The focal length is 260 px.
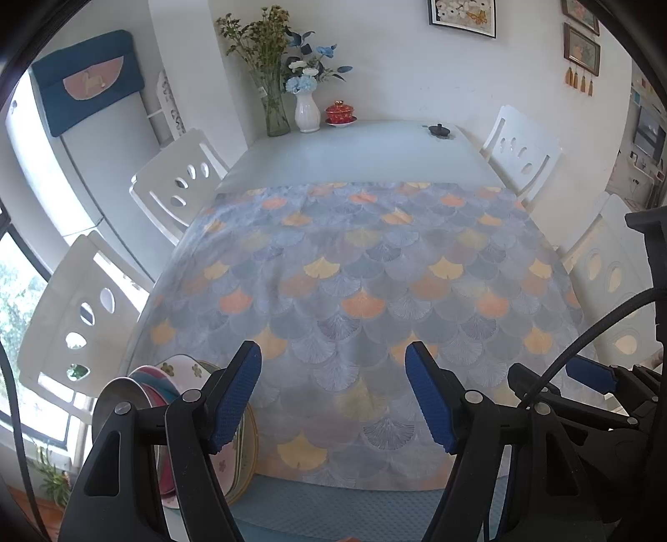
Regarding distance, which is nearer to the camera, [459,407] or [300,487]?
[459,407]

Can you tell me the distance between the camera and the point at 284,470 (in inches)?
8.71

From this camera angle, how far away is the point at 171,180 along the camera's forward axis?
0.572m

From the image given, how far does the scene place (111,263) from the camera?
1.321ft

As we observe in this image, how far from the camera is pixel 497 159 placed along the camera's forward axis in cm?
65.7

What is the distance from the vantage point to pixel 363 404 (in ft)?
0.866

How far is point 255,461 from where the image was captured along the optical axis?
0.210 metres

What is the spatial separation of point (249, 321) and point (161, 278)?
0.817ft

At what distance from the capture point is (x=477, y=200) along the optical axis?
0.473 m

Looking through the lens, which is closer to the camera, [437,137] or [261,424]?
[261,424]

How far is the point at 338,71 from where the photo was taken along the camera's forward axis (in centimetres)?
68.9

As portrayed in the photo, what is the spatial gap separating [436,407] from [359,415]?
20.7cm

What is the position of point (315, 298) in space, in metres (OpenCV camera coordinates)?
(-0.022, 0.029, 0.364)

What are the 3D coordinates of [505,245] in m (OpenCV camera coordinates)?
(0.315, -0.059, 0.382)

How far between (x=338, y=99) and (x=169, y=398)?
1010 millimetres

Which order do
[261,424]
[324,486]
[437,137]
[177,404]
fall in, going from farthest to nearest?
[437,137] > [261,424] > [324,486] > [177,404]

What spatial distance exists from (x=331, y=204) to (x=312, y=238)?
106mm
